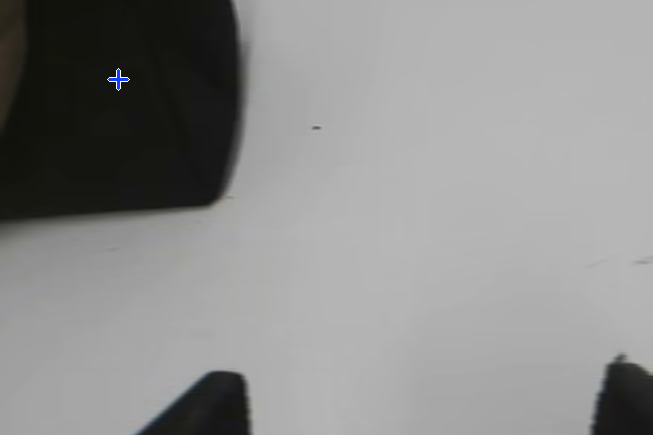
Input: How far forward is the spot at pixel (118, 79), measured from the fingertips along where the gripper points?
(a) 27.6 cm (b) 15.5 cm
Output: a
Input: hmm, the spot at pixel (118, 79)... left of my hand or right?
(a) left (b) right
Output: a
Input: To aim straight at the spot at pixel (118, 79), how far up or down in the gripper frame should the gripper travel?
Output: 1.1 cm up
